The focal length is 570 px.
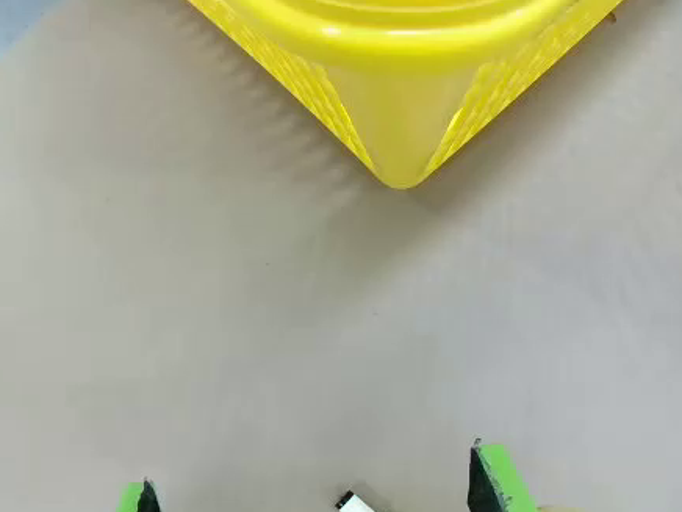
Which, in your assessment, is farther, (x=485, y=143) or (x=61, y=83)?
(x=61, y=83)

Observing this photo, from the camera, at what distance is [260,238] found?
25.6 centimetres

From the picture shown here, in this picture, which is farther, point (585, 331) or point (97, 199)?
point (97, 199)

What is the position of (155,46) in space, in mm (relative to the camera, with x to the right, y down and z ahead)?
(-98, -116, 283)

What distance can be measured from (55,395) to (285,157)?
16.3 cm

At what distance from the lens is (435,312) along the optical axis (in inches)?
9.61

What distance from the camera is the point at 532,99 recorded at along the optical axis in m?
0.261

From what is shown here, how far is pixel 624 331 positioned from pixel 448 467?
101 millimetres

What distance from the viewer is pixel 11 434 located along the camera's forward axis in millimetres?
246

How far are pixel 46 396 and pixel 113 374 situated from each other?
0.041 m

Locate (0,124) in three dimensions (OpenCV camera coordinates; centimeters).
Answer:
(-19.6, -8.0, 28.3)

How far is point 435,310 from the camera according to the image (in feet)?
0.801

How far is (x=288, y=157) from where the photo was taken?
263 mm

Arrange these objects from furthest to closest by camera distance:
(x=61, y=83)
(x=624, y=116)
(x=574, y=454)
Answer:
(x=61, y=83)
(x=624, y=116)
(x=574, y=454)

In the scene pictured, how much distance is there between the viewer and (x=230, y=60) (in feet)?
0.907

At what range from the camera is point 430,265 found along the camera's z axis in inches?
9.77

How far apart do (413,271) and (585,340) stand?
3.33 inches

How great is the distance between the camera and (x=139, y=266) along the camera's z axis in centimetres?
25.8

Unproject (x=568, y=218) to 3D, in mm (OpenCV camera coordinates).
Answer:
(105, -18, 248)

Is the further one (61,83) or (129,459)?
(61,83)

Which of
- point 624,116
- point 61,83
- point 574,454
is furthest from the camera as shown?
point 61,83

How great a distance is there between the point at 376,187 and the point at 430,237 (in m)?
0.034

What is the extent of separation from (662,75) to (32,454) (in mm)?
382
